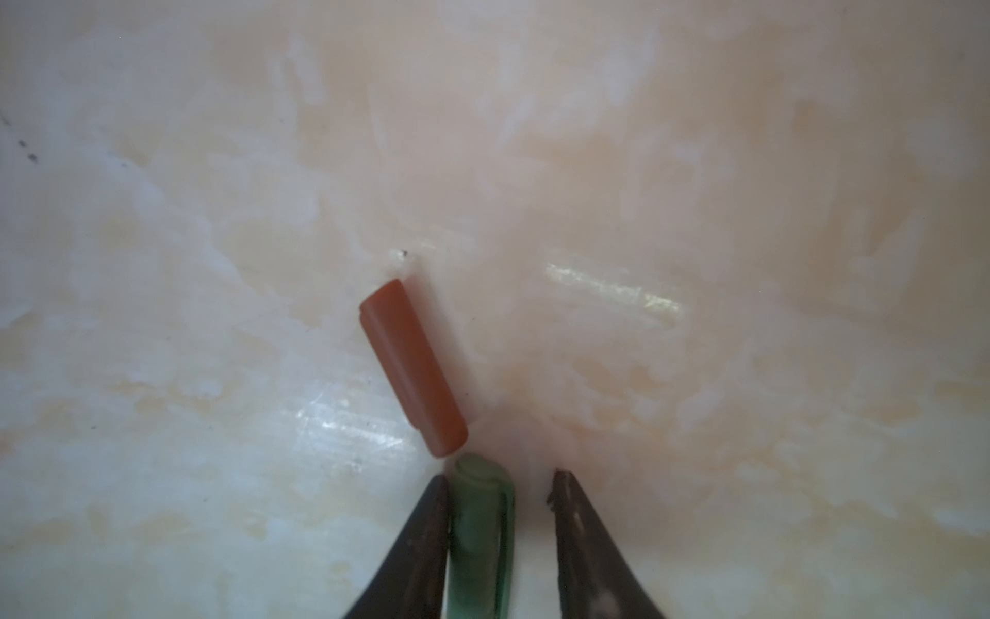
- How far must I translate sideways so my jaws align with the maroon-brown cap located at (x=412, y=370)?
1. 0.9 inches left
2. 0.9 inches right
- 1.
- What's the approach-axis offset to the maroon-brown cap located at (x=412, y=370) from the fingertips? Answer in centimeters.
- 0.8 centimeters
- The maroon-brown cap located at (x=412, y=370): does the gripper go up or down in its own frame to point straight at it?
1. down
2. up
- 2.
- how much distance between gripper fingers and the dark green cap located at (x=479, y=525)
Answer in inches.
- 0.3 inches
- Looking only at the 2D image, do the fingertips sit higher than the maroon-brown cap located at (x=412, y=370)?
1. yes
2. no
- 2.
